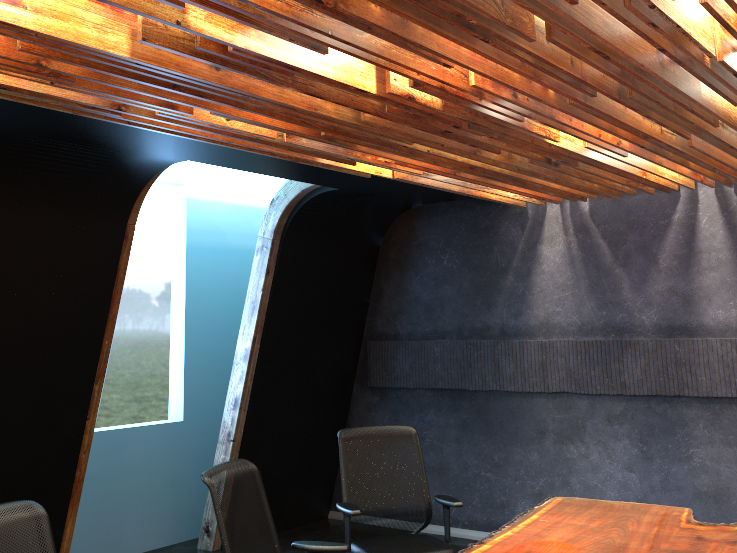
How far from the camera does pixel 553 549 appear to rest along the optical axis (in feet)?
14.7

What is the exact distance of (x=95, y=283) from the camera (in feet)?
20.7

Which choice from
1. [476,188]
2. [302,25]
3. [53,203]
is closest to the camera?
[302,25]

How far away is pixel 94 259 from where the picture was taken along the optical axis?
20.5ft

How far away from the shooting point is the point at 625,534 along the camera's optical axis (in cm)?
478

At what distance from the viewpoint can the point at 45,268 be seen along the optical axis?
19.5 feet

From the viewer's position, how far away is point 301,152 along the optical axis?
5287mm

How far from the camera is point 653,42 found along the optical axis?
131 inches

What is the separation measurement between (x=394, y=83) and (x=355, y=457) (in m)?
2.82

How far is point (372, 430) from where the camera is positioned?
19.9 ft

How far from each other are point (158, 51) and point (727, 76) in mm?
2522

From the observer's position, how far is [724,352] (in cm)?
719

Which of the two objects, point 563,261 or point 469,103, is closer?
point 469,103

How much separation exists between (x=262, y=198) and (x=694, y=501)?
4948 mm

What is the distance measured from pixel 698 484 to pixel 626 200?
90.2 inches

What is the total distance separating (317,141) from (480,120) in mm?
1050

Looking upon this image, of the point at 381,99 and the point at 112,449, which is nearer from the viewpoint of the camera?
the point at 381,99

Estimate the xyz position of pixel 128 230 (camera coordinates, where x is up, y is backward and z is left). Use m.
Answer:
(0.33, -6.45, 1.78)

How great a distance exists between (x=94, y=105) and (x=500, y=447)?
544 cm

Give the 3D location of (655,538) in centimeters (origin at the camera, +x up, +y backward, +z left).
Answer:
(-127, -469, -141)

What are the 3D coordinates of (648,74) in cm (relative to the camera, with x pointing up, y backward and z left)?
(91, -394, -127)

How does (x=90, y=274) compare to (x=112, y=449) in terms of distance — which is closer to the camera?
(x=90, y=274)

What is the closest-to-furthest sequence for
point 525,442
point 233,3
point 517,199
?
point 233,3 < point 517,199 < point 525,442
